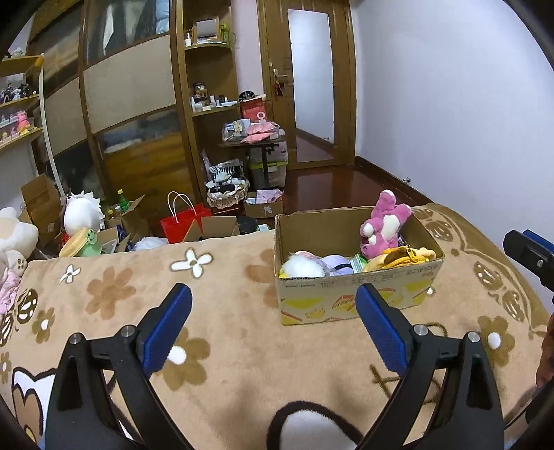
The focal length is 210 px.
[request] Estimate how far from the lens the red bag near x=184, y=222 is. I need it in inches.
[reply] 34.2 in.
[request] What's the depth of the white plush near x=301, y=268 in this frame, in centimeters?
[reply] 25.2 cm.
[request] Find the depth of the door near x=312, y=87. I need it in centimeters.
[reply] 167.0 cm.
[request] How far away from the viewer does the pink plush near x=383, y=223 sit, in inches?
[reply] 12.1 in.
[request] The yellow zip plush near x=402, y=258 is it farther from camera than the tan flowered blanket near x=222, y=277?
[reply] No.
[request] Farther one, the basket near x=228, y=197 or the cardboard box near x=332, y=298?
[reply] The basket.
